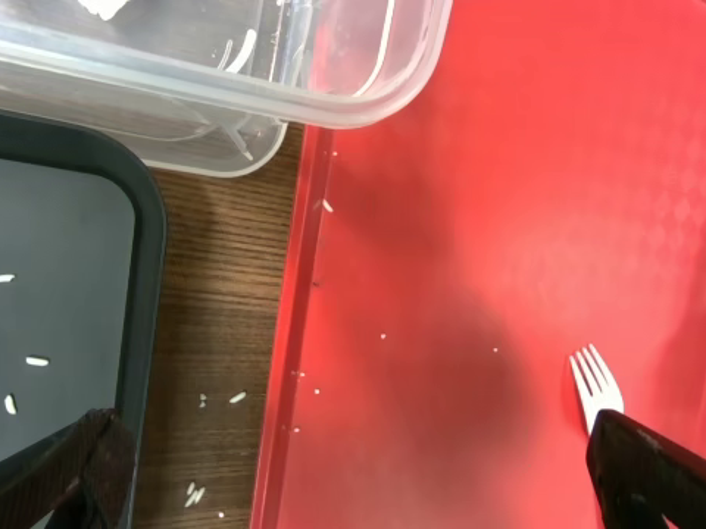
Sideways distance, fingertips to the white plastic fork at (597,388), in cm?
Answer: 12.8 to the right
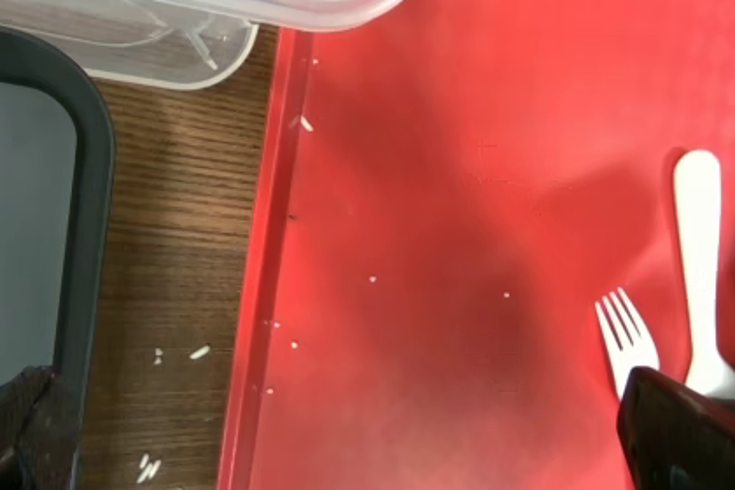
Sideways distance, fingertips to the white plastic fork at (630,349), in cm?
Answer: 12.8 to the right
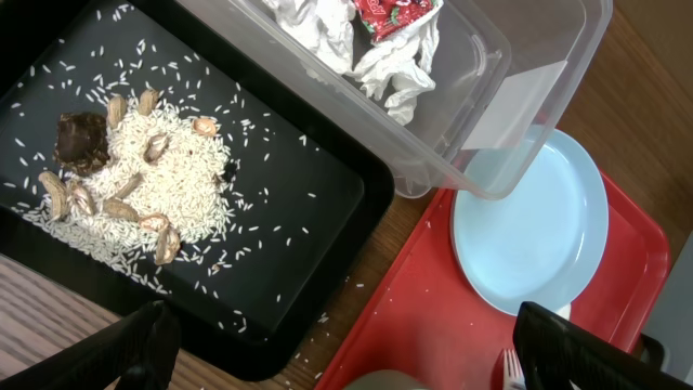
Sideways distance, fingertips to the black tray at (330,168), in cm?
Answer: 1.3 to the left
